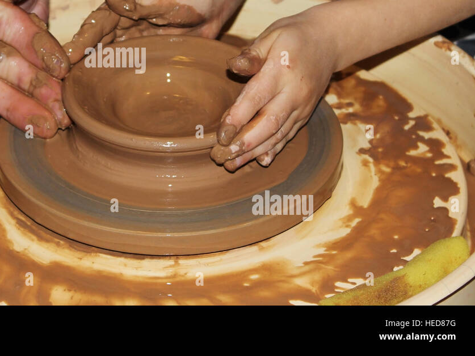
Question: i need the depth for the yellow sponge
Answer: The z-distance from the camera to the yellow sponge is 871 millimeters.

